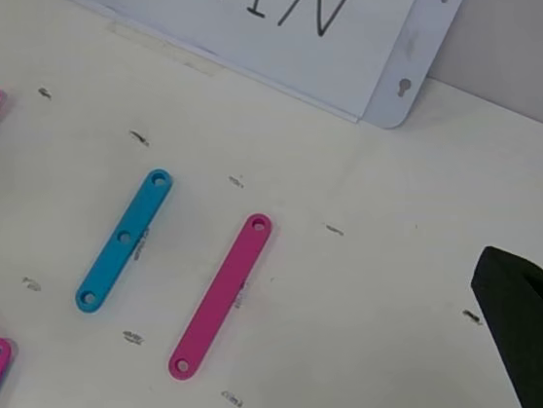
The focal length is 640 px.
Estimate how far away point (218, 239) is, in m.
0.45
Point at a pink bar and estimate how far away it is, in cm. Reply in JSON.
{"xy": [248, 245], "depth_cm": 43.4}
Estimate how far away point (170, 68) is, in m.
0.50
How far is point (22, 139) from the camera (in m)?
0.49
